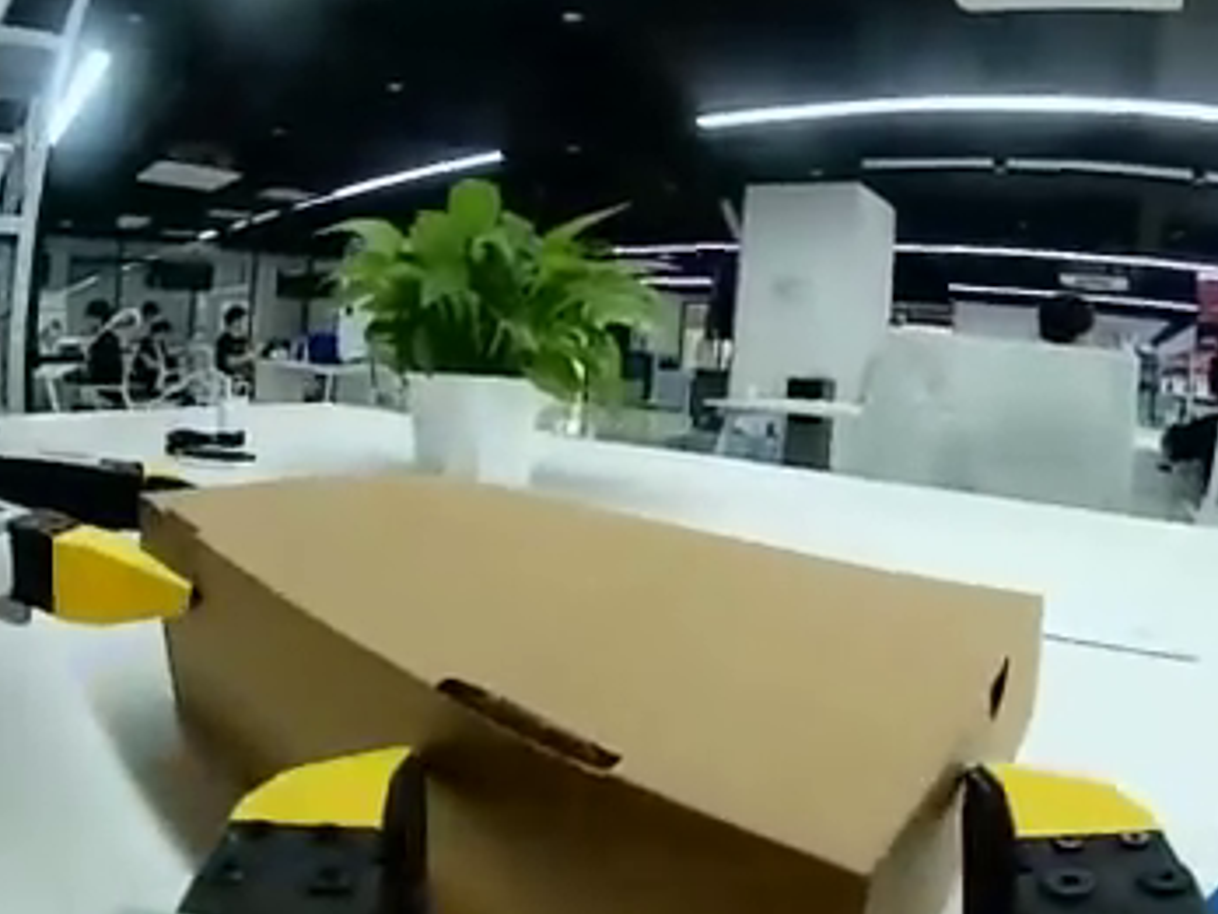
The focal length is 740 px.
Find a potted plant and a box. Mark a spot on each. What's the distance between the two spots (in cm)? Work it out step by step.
Potted plant: at (491, 306), depth ≈ 71.8 cm
Box: at (694, 740), depth ≈ 10.4 cm
Difference in the image plane ≈ 25.8 cm
Depth difference = 71.8 - 10.4 = 61.4 cm
Straight-line distance = √(difference in the image plane² + depth difference²) = √(25.8² + 61.4²) = 66.6 cm
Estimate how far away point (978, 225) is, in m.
5.326
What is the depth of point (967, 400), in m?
1.101
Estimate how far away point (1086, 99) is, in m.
3.076
